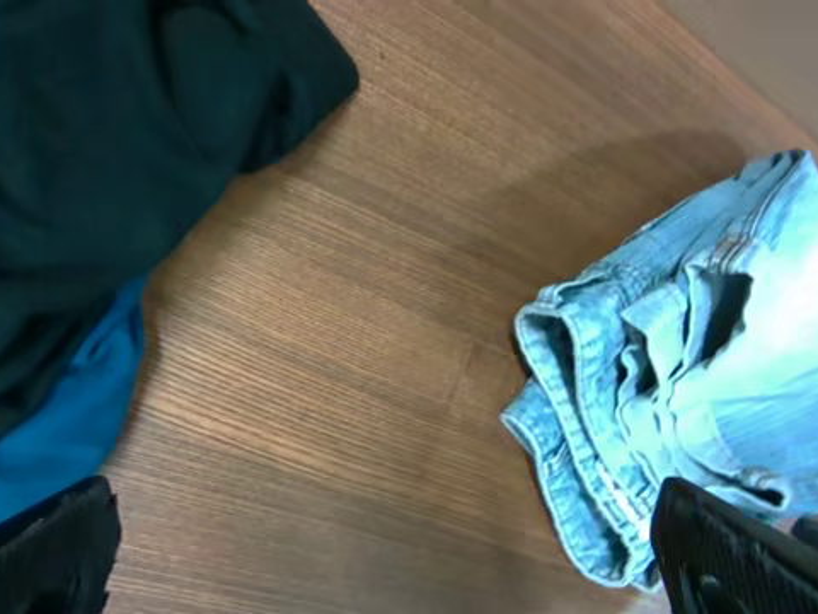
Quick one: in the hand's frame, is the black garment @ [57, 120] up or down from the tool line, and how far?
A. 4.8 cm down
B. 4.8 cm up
B. 4.8 cm up
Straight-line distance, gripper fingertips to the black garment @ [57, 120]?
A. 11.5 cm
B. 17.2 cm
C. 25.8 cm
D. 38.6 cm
B. 17.2 cm
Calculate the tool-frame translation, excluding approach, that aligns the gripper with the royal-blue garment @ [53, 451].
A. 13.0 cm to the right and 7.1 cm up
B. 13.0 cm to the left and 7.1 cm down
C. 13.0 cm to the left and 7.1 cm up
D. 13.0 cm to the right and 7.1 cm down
B. 13.0 cm to the left and 7.1 cm down
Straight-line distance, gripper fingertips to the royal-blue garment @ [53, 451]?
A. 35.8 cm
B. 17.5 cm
B. 17.5 cm
